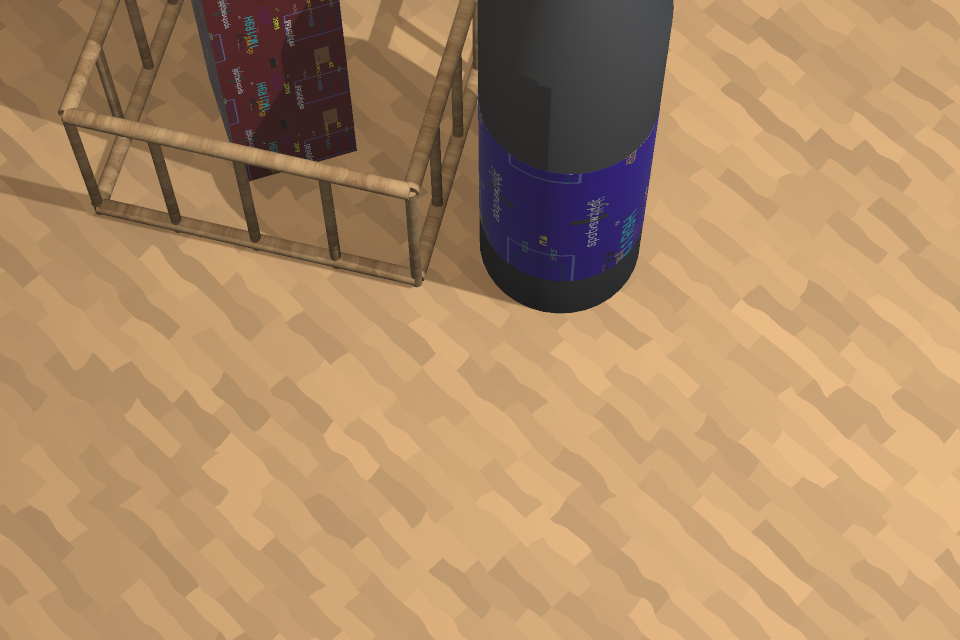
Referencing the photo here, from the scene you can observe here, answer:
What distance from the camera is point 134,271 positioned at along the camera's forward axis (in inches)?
44.61

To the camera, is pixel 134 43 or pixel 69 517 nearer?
pixel 69 517

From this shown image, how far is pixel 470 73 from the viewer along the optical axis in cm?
117.5

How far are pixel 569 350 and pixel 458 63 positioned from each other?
0.538ft

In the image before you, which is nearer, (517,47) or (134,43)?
(517,47)

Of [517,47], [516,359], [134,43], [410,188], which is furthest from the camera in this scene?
[134,43]

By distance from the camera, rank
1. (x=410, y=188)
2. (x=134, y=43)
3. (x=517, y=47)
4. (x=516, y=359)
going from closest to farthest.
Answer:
(x=517, y=47), (x=410, y=188), (x=516, y=359), (x=134, y=43)

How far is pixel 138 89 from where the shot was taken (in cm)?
117.0

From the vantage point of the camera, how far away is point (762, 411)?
1097 millimetres

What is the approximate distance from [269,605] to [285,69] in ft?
0.90

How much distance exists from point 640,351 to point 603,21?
26.5 cm

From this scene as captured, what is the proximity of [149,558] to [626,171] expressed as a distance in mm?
315

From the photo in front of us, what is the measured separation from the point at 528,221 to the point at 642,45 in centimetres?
15.1

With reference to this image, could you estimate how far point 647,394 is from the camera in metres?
1.10

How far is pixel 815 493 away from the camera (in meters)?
1.08

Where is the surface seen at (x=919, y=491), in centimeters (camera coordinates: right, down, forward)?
(22.8, 8.9, 107.8)

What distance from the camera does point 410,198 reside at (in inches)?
40.79

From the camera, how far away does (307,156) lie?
1152mm

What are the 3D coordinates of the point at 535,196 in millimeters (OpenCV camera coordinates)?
(27, -60, 1007)

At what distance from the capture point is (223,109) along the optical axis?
1.11 metres

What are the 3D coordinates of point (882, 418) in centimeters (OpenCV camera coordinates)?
(21.2, 5.2, 109.5)

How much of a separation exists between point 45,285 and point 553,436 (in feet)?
0.95
